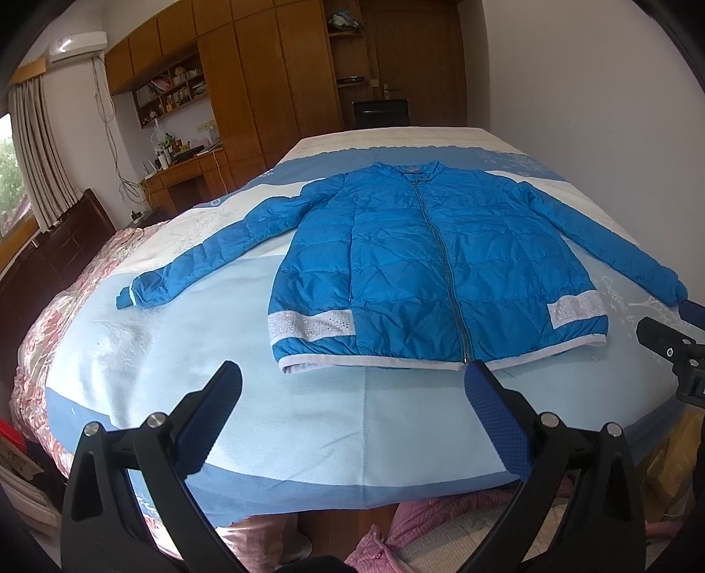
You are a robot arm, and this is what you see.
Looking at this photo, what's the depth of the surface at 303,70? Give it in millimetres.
Approximately 1627 mm.

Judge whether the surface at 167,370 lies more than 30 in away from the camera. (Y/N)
N.

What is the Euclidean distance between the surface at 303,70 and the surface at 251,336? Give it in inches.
Approximately 89.2 in.

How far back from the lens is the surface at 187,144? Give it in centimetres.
Approximately 244.0 cm.

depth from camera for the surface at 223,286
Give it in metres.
Approximately 0.397 m.

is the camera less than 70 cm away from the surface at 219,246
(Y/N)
Y.

